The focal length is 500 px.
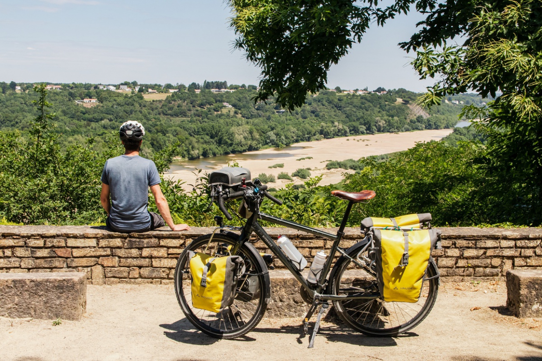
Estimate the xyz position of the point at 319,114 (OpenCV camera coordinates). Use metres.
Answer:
(7.25, -9.78, 74.50)

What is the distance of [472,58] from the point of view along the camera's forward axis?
22.4 feet

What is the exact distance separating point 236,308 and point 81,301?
4.18 ft

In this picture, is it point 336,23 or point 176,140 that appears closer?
point 336,23

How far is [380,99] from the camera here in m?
78.9

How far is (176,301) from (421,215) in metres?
2.38

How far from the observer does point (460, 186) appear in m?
9.16

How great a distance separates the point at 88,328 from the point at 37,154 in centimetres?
760

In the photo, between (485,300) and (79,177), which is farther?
(79,177)

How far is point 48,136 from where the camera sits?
10.8 metres

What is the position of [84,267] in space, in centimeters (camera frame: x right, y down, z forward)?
(-186, 86, 499)

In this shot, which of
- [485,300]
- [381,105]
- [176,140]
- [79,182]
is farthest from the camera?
[381,105]

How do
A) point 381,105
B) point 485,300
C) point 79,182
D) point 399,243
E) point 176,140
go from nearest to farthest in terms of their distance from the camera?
point 399,243 → point 485,300 → point 79,182 → point 176,140 → point 381,105

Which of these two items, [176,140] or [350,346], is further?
[176,140]

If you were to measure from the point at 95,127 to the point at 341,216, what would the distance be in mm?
35424

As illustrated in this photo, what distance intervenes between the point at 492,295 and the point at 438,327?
1119 millimetres

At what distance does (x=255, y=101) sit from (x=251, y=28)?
5.52 ft

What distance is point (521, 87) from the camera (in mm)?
6359

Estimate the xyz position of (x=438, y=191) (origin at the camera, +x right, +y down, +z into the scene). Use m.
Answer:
(3.05, 0.20, 9.14)

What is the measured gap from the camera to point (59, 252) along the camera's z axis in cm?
498

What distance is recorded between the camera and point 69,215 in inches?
376

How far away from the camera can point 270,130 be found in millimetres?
53875

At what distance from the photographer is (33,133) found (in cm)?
1087
